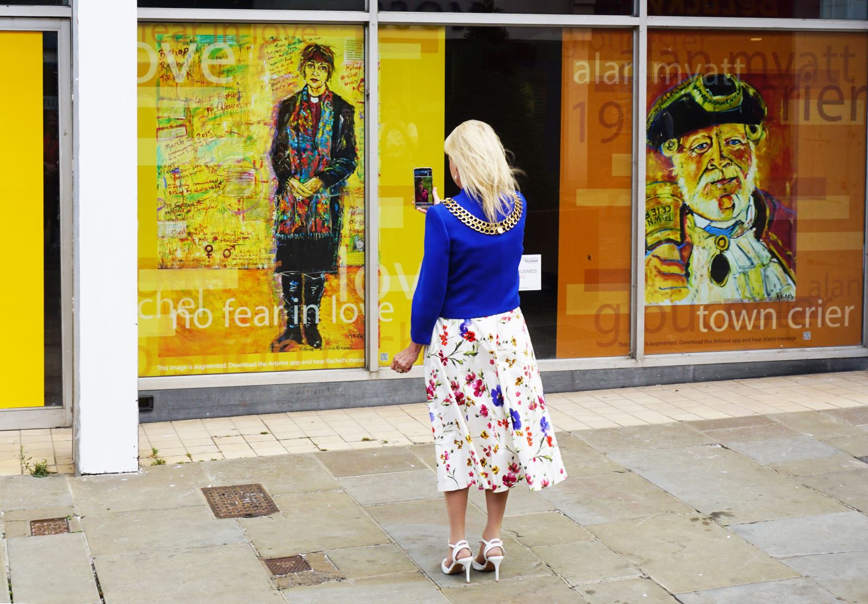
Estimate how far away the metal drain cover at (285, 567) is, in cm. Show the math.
Edge pixels: (267, 568), (308, 563)
True size ≈ 18.4 cm
Apparent size = √((308 - 267)² + (568 - 563)²) = 41 px
Focal length ≈ 1130 px
Distance from the camera = focal length · true size / apparent size = 1130 · 18.4 / 41 = 507.1 cm
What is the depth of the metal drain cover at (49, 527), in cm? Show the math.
Edge pixels: (30, 529), (69, 525)
True size ≈ 19.1 cm
Apparent size = √((69 - 30)² + (529 - 525)²) = 39 px
Distance from the camera = focal length · true size / apparent size = 1130 · 19.1 / 39 = 553.4 cm
